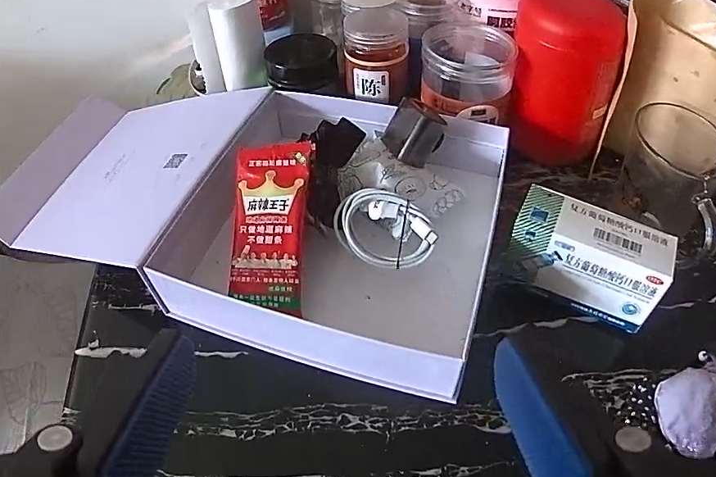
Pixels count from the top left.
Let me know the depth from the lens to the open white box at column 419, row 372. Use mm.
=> about 330mm
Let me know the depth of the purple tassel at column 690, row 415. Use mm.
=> about 277mm
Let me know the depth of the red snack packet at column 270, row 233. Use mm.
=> about 407mm
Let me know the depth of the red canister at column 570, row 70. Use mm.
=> about 430mm
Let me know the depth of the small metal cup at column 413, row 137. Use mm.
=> about 451mm
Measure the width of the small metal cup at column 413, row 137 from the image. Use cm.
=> about 5.1cm
